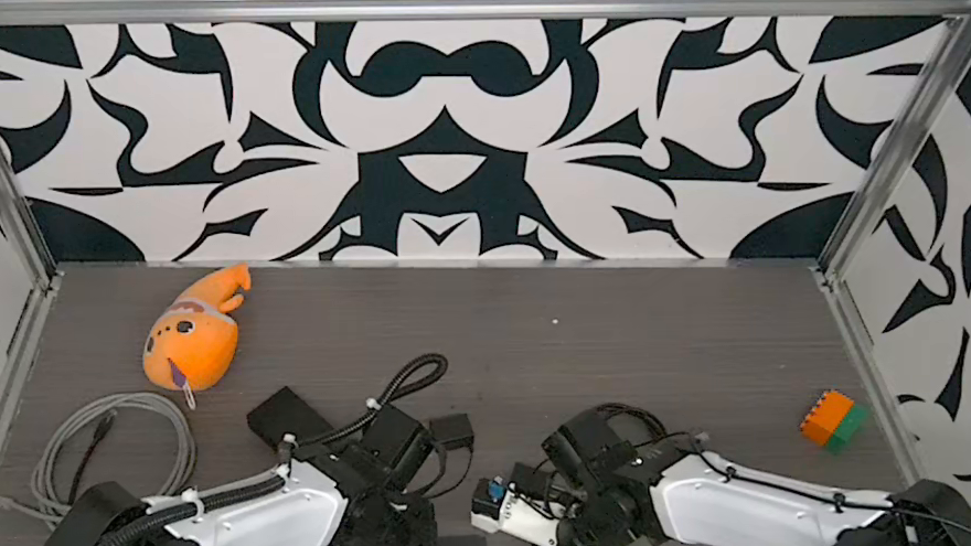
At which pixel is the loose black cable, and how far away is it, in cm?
(107, 417), 105.2 cm
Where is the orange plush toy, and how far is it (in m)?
(191, 350), 1.035 m
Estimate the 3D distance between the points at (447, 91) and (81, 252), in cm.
61.1
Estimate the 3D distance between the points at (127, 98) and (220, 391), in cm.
39.7
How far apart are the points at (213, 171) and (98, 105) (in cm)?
16.7
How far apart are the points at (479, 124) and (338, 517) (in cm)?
64.6
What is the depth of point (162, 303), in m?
1.11
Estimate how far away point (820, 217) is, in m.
1.24
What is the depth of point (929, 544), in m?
0.53
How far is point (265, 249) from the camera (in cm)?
127.0
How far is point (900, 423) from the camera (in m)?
1.13
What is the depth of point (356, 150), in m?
1.14
